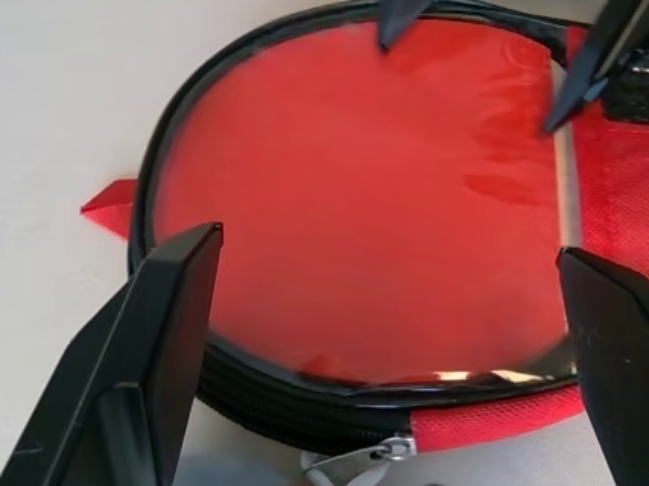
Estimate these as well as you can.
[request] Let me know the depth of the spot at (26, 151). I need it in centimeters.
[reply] 26.7
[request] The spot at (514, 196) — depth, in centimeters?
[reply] 19.7
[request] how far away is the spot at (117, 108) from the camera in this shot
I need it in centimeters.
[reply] 26.9
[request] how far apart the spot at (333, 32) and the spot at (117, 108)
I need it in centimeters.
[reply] 10.6
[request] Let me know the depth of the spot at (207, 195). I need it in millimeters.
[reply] 211
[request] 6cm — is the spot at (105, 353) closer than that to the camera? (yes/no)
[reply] No.
